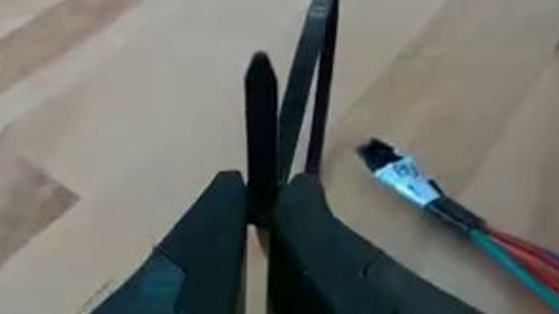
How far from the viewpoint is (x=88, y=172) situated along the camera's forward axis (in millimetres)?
194

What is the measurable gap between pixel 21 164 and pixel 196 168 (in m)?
0.058

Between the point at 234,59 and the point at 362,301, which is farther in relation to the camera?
the point at 234,59

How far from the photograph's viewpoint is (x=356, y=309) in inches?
2.56

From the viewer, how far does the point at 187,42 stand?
0.244 m

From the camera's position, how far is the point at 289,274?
0.080 meters

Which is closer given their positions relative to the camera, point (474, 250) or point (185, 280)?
point (185, 280)

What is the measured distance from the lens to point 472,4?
0.270 meters

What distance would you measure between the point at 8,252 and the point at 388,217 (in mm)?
111

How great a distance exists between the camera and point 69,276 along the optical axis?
16.7 cm

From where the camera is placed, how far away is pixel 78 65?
231 millimetres

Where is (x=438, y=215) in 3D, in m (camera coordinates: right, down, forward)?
(0.045, 0.016, 0.188)

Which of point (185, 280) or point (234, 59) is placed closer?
point (185, 280)

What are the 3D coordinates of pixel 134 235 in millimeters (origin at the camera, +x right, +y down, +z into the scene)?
(-43, 23, 179)

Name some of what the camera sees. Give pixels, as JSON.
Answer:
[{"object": "thin black ziptie", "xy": [314, 78]}]

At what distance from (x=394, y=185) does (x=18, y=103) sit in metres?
0.134

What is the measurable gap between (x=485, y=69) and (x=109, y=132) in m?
0.140

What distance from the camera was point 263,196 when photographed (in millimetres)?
98
